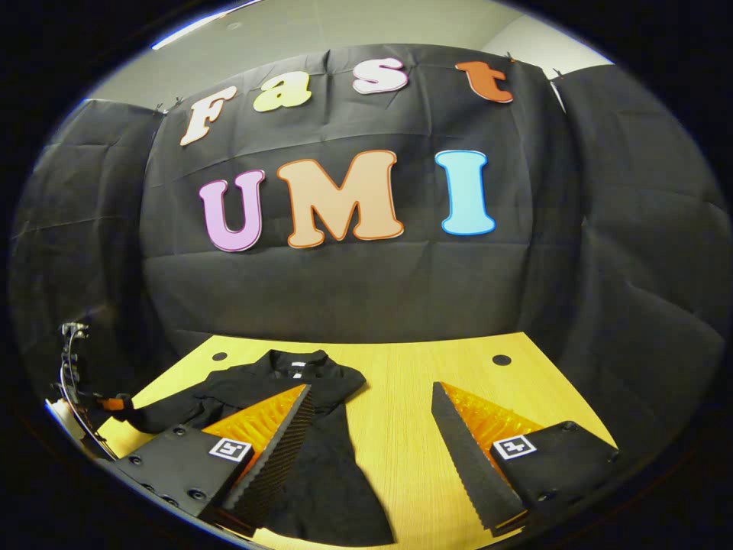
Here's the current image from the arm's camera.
At what distance from the camera does the spot at pixel [196, 293] appear in centimetres? A rough figure will do.
Estimated at 79 cm.
For this image, determine the depth of the spot at pixel [340, 115]. In centimetres, please. A rough figure will do.
Approximately 68 cm.
Please report the distance between the lens and the spot at pixel [366, 211]. In centimetres, please. A rough figure will do.
Estimated at 72 cm.
Does the camera see the spot at pixel [445, 205] at a greater distance than the spot at pixel [260, 381]? (Y/N)
Y
Can you estimate how far the spot at pixel [196, 293] is from the spot at pixel [366, 211] in centimetres? A rough figure will do.
Roughly 70 cm in a straight line.
From the camera, how far is the spot at pixel [266, 166] in centimetres? A rough figure will do.
Around 71 cm.
